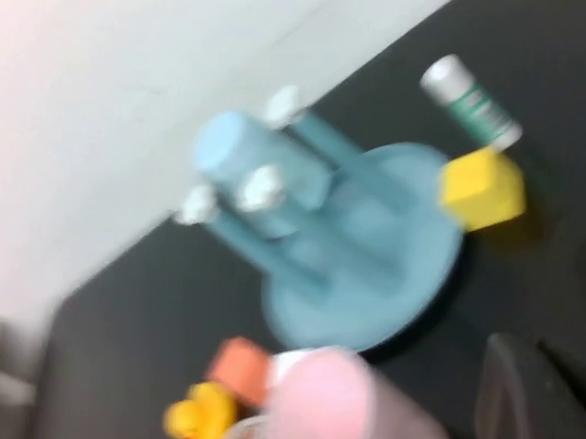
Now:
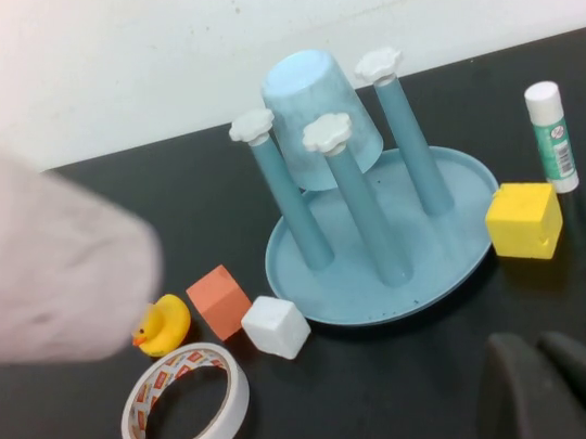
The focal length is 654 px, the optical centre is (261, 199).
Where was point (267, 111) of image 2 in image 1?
[206, 186]
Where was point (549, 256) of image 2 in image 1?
[520, 211]
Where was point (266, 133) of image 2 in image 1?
[214, 207]
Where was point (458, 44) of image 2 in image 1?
[367, 39]
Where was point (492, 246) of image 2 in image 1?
[465, 222]
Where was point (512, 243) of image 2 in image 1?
[479, 214]
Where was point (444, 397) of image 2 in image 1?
[472, 387]
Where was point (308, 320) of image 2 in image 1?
hidden
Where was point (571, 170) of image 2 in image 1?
[507, 123]
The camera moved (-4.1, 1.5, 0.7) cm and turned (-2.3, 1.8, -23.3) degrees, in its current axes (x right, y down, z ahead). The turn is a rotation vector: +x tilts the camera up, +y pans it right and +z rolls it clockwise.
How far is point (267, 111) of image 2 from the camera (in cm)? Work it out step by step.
In image 1: (206, 186)
Lens distortion: small
With the camera's turn undone = (206, 186) rotated by (2.3, -1.8, 23.3) degrees = (201, 135)
Disparity in x = 201 - 267 = -66 px
Pixels from centre = 201 - 261 = -60 px
Depth = (focal length * move right - pixels from centre * move ahead) / disparity = (654 * (-4.1) - (-60) * 0.7) / (-66) = (-2681.4 - (-42)) / (-66) = -2639.4 / (-66) = 40.0 cm
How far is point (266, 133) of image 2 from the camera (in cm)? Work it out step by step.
In image 1: (214, 207)
Lens distortion: small
With the camera's turn undone = (214, 207) rotated by (2.3, -1.8, 23.3) degrees = (200, 158)
Disparity in x = 200 - 266 = -66 px
Pixels from centre = 200 - 261 = -61 px
Depth = (focal length * move right - pixels from centre * move ahead) / disparity = (654 * (-4.1) - (-61) * 0.7) / (-66) = (-2681.4 - (-42.7)) / (-66) = -2638.7 / (-66) = 40.0 cm
